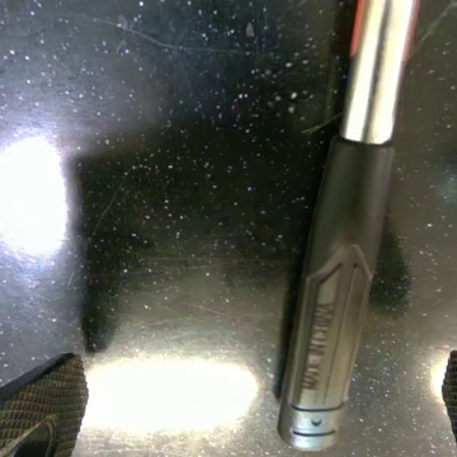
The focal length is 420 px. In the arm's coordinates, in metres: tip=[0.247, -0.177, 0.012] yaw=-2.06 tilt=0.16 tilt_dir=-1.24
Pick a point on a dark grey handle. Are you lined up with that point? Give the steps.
Dark grey handle: at (331, 319)
Spot straight below the gripper: (263, 337)
Gap right in the picture ≈ 0.014 m
Gap up in the picture ≈ 0.011 m
Picture right, in the arm's axes = (cos(yaw), sin(yaw)) = (cos(-2.06), sin(-2.06)) = (-0.470, -0.883)
Picture up, in the arm's axes = (-sin(yaw), cos(yaw)) = (0.883, -0.470)
Move = gap right × picture right + gap up × picture up = 0.014 × (-0.470, -0.883) + 0.011 × (0.883, -0.470) = (0.003, -0.018) m
New position = tip + move = (0.247, -0.177) + (0.003, -0.018) = (0.250, -0.195) m
Length of the move = √(0.003² + (-0.018)²) = 0.018 m
Lined up (within 0.02 m)? 0.018 < 0.02, so yes
